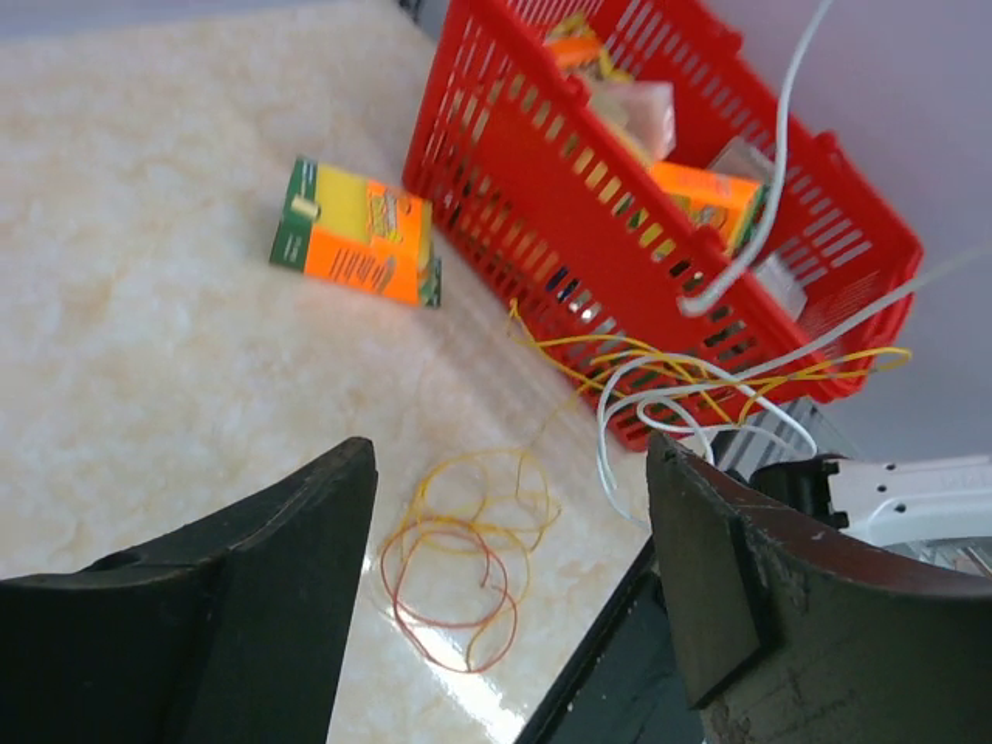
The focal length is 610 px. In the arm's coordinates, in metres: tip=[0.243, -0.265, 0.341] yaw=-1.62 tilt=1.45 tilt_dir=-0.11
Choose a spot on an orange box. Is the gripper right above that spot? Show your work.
Orange box: at (352, 231)
Spot straight below the gripper: (283, 637)
Error right in the picture ~ -0.015 m, ignoring height (the point only appears right of the landing spot because of the viewpoint)
Error up in the picture ~ 0.303 m
Picture right, in the arm's axes = (cos(yaw), sin(yaw)) = (cos(-1.62), sin(-1.62)) = (-0.049, -0.999)
Picture up, in the arm's axes = (-sin(yaw), cos(yaw)) = (0.999, -0.049)
Move = error right * picture right + error up * picture up = -0.015 * (-0.049, -0.999) + 0.303 * (0.999, -0.049) = (0.303, 0.000) m
Target = tip + move = (0.243, -0.265) + (0.303, 0.000) = (0.546, -0.265) m
Distance to move = sqrt(0.303**2 + 0.000**2) = 0.303 m
Lined up (within 0.02 m)? 0.303 >= 0.02, so no
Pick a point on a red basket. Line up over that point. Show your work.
Red basket: at (529, 182)
Spot straight below the gripper: (283, 637)
Error right in the picture ~ 0.114 m
Error up in the picture ~ 0.354 m
Picture right, in the arm's axes = (cos(yaw), sin(yaw)) = (cos(-1.62), sin(-1.62)) = (-0.049, -0.999)
Picture up, in the arm's axes = (-sin(yaw), cos(yaw)) = (0.999, -0.049)
Move = error right * picture right + error up * picture up = 0.114 * (-0.049, -0.999) + 0.354 * (0.999, -0.049) = (0.348, -0.131) m
Target = tip + move = (0.243, -0.265) + (0.348, -0.131) = (0.591, -0.396) m
Distance to move = sqrt(0.348**2 + (-0.131)**2) = 0.372 m
Lined up to begin with (within 0.02 m)? 0.372 >= 0.02, so no
